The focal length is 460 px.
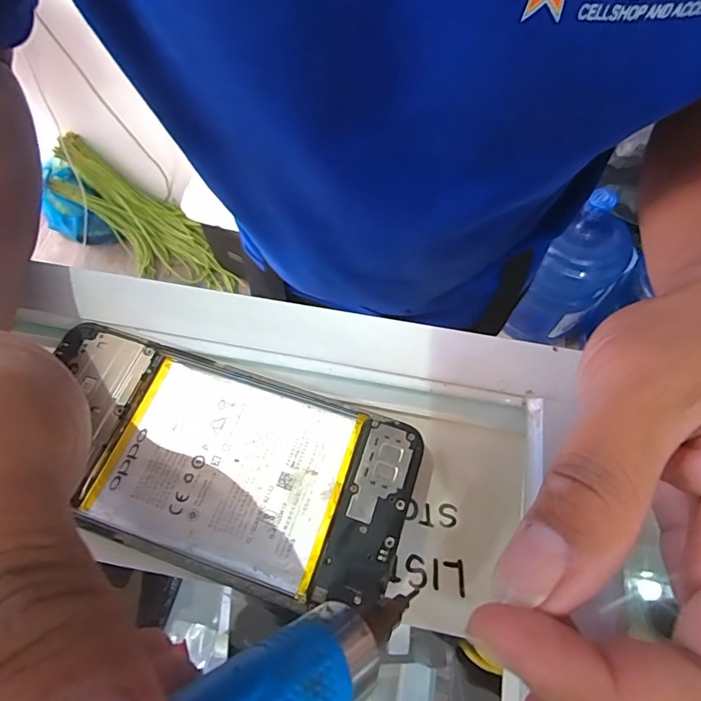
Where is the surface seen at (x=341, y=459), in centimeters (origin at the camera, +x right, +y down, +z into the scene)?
(-0.3, 4.0, 16.8)

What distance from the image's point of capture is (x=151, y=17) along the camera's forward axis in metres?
0.188

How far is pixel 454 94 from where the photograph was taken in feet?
0.608

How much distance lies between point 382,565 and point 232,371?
0.091 metres

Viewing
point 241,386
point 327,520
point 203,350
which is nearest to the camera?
point 327,520

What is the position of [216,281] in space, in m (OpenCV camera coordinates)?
(-0.417, -0.215, 1.444)

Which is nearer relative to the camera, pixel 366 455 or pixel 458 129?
pixel 366 455

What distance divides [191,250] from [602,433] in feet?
5.011

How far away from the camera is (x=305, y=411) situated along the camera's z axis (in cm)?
17.5

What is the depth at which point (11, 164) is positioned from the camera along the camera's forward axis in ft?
0.682

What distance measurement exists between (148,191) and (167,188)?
81 mm

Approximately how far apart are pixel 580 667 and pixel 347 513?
0.087 meters

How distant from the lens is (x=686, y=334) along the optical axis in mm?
118

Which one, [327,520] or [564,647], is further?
[327,520]

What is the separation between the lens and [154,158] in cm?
135.9

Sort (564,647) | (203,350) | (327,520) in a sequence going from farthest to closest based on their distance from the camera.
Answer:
(203,350) → (327,520) → (564,647)

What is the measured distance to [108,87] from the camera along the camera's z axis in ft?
3.572

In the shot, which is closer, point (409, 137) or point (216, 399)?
point (216, 399)

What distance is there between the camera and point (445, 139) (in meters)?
0.207

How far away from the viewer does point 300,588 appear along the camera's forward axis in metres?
0.148

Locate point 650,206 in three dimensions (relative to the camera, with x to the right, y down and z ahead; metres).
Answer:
(0.162, -0.078, 0.250)

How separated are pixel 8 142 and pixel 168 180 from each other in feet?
4.520

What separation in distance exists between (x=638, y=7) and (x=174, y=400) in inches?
8.22
